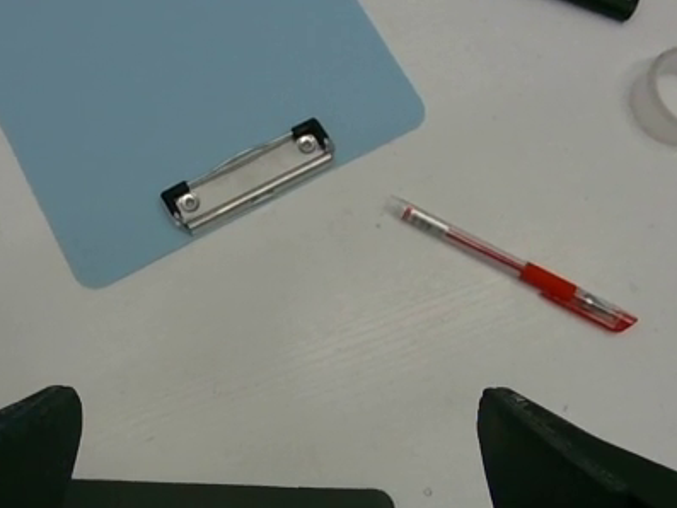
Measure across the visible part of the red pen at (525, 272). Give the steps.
Physical size: about 14.4 cm
Edges: (392, 202), (628, 327)
Size in the image = sqrt((628 - 392)^2 + (327 - 202)^2) = 267 px
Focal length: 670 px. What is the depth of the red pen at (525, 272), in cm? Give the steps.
Distance from the camera = focal length * physical size / size in the image = 670 * 14.4 / 267 = 36.1 cm
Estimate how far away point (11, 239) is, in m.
0.36
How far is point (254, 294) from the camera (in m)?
0.36
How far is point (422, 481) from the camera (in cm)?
34.0
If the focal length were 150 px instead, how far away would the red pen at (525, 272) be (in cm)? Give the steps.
Distance from the camera = focal length * physical size / size in the image = 150 * 14.4 / 267 = 8.1 cm
